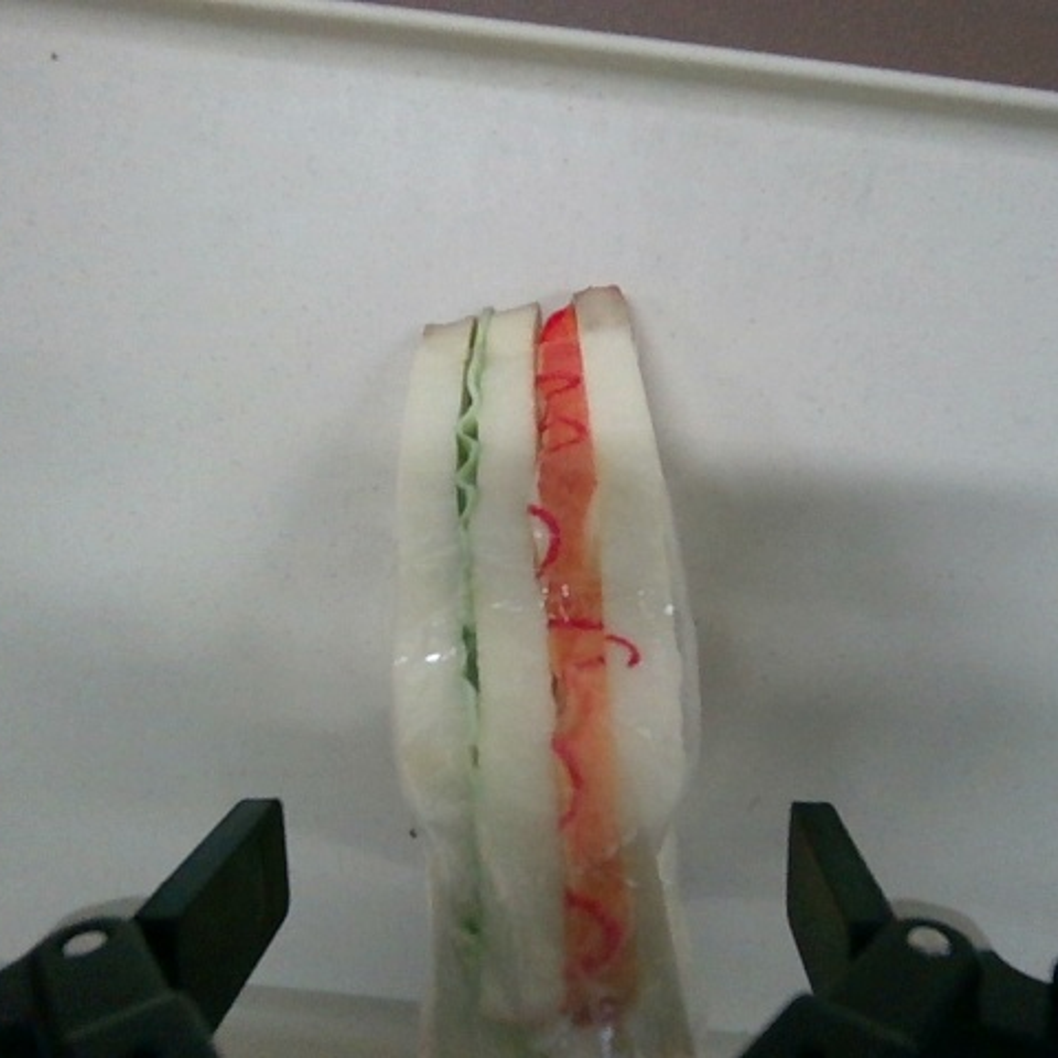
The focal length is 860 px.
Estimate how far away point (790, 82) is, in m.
0.179
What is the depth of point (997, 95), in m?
0.179
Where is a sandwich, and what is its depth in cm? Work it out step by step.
Pixel: (543, 664)
Opposite edges: (393, 672), (697, 672)
Size in the image = 697 - 393 = 304 px
Actual size: about 5.3 cm
Depth = focal length * actual size / size in the image = 860 * 5.3 / 304 = 15.0 cm
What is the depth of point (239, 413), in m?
0.199
